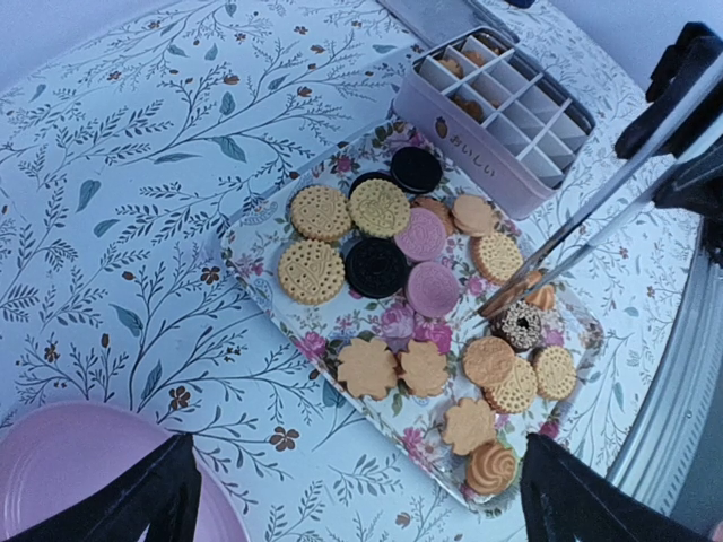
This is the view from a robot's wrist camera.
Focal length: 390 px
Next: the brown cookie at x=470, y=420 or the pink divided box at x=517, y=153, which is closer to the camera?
The brown cookie.
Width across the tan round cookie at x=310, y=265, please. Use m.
0.046m.
